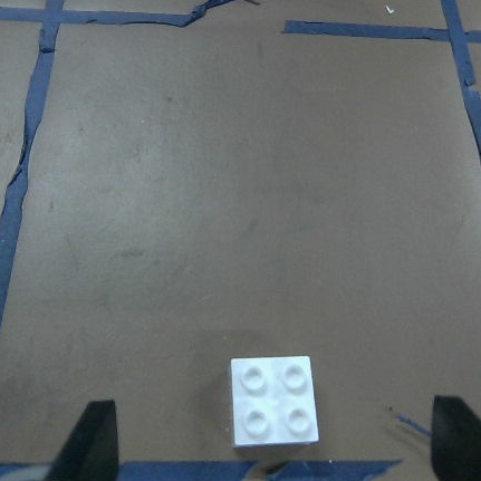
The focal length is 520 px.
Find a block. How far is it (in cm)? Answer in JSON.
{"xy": [271, 388], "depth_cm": 20.1}
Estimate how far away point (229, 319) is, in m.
0.234
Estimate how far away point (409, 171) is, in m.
0.273
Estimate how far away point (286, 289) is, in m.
0.242
